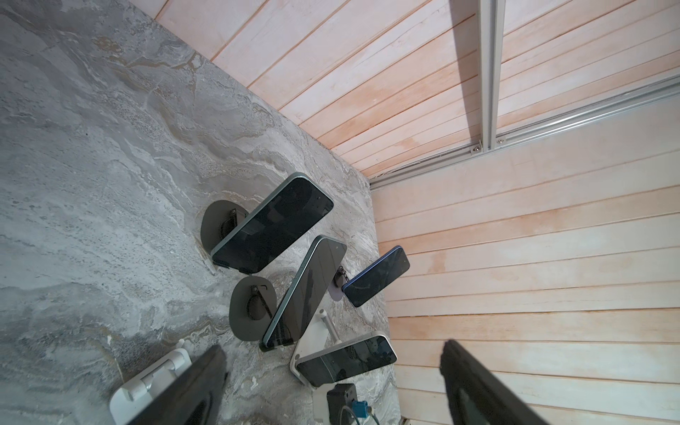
Prompt: Down or up in the picture: which way must the dark round stand at [223, 216] go to end up at the white stand at [131, 399]? Answer in JSON.
Response: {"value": "down"}

Prompt: Determine if the white stand at [131, 399] sits right or left of the large dark phone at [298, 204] in the picture. Answer in JSON.
Response: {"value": "left"}

Prompt: To reach where the white stand at [131, 399] sits, must the dark round stand at [223, 216] move closer to the camera or farther from the camera? Answer in JSON.
Response: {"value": "closer"}

Prompt: Vertically in the image, from the white stand at [131, 399] to the large dark phone: up or down? Answer in JSON.
Response: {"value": "up"}

